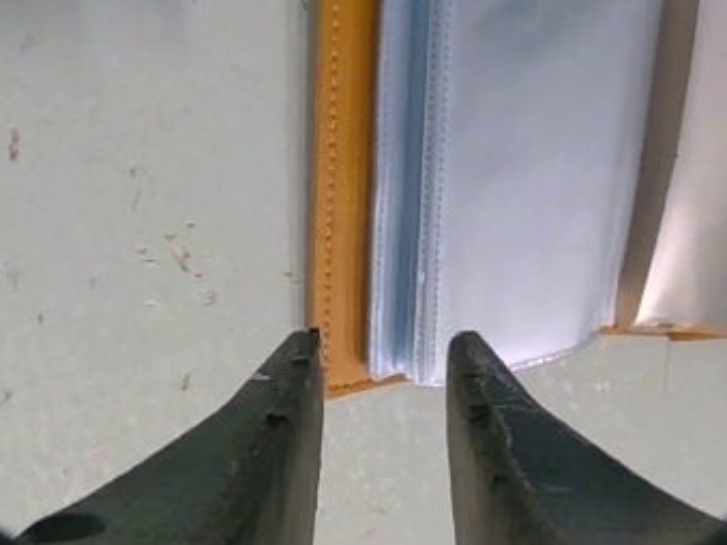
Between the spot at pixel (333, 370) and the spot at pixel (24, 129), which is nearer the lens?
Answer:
spot at pixel (24, 129)
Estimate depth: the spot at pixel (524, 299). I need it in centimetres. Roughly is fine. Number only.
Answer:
21
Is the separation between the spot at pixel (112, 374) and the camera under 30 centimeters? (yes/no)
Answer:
yes
